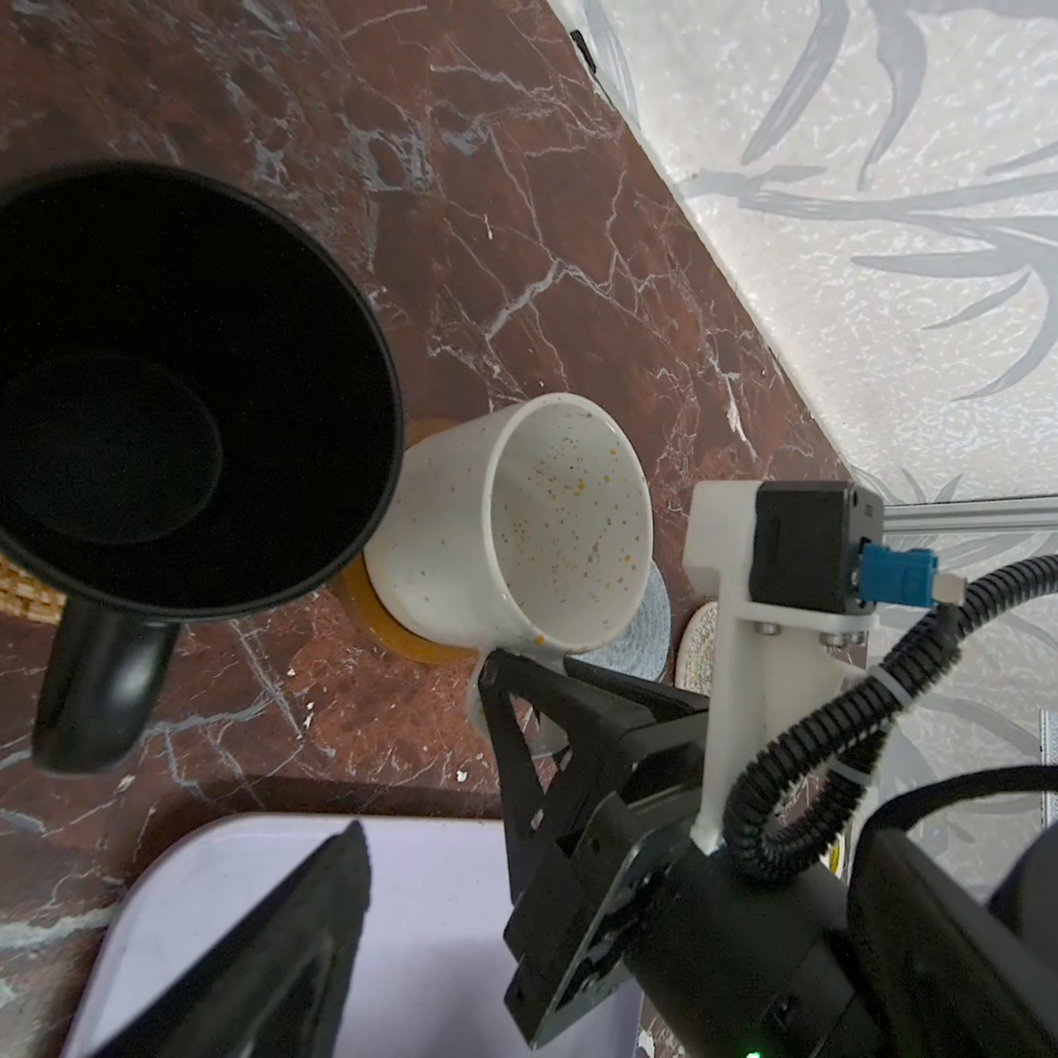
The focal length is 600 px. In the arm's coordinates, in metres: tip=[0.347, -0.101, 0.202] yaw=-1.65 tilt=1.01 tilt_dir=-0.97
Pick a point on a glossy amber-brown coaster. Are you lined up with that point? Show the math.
Glossy amber-brown coaster: at (382, 631)
Going straight down, the gripper lands at: (189, 713)
Error right in the image ≈ 0.065 m
Error up in the image ≈ 0.024 m
Image right, in the arm's axes = (cos(yaw), sin(yaw)) = (cos(-1.65), sin(-1.65)) = (-0.079, -0.997)
Image up, in the arm's axes = (-sin(yaw), cos(yaw)) = (0.997, -0.079)
Move = error right × image right + error up × image up = 0.065 × (-0.079, -0.997) + 0.024 × (0.997, -0.079) = (0.019, -0.067) m
New position = tip + move = (0.347, -0.101) + (0.019, -0.067) = (0.366, -0.168) m
Length of the move = √(0.019² + (-0.067)²) = 0.070 m
Lined up (within 0.02 m)? 0.070 ≥ 0.02, so no
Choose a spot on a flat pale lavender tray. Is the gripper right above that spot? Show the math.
Flat pale lavender tray: at (432, 880)
Going straight down, the gripper lands at: (189, 713)
Error right in the image ≈ 0.101 m
Error up in the image ≈ -0.087 m
Image right, in the arm's axes = (cos(yaw), sin(yaw)) = (cos(-1.65), sin(-1.65)) = (-0.079, -0.997)
Image up, in the arm's axes = (-sin(yaw), cos(yaw)) = (0.997, -0.079)
Move = error right × image right + error up × image up = 0.101 × (-0.079, -0.997) + (-0.087) × (0.997, -0.079) = (-0.095, -0.094) m
New position = tip + move = (0.347, -0.101) + (-0.095, -0.094) = (0.252, -0.195) m
Length of the move = √((-0.095)² + (-0.094)²) = 0.134 m
Lined up (within 0.02 m)? 0.134 ≥ 0.02, so no
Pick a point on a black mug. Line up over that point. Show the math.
Black mug: at (139, 384)
Going straight down, the gripper lands at: (189, 713)
Error right in the image ≈ -0.024 m
Error up in the image ≈ 0.103 m
Image right, in the arm's axes = (cos(yaw), sin(yaw)) = (cos(-1.65), sin(-1.65)) = (-0.079, -0.997)
Image up, in the arm's axes = (-sin(yaw), cos(yaw)) = (0.997, -0.079)
Move = error right × image right + error up × image up = -0.024 × (-0.079, -0.997) + 0.103 × (0.997, -0.079) = (0.105, 0.016) m
New position = tip + move = (0.347, -0.101) + (0.105, 0.016) = (0.452, -0.085) m
Length of the move = √(0.105² + 0.016²) = 0.106 m
Already lined up (within 0.02 m)? 0.106 ≥ 0.02, so no
